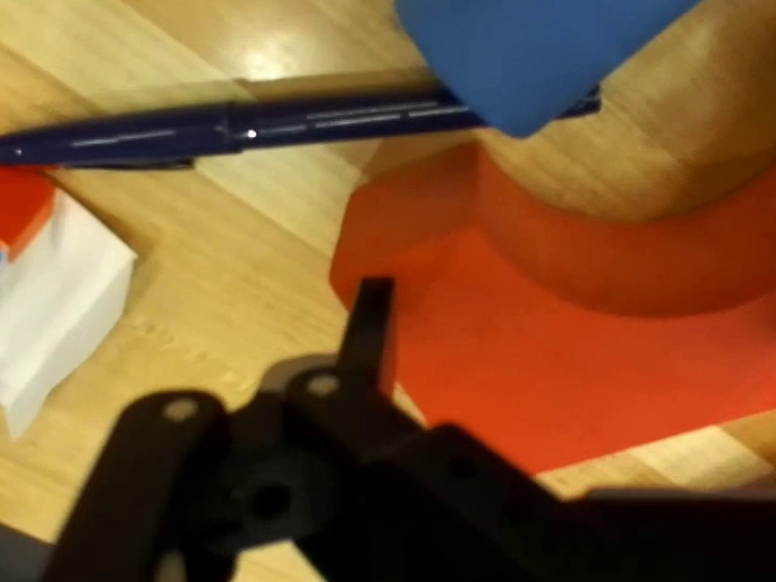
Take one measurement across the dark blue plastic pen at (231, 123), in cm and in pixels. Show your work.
Actual span ≈ 1.1 cm
Edges: (229, 101), (235, 152)
Span in the image = sqrt((235 - 229)^2 + (152 - 101)^2) = 51 px
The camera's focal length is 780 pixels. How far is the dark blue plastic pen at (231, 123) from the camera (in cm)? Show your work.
Depth = focal length * actual span / span in the image = 780 * 1.1 / 51 = 16.8 cm
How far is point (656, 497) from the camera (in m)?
0.10
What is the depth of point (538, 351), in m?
0.17
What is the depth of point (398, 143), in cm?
18.6
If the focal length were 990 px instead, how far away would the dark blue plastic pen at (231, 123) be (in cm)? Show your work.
Depth = focal length * actual span / span in the image = 990 * 1.1 / 51 = 21.4 cm
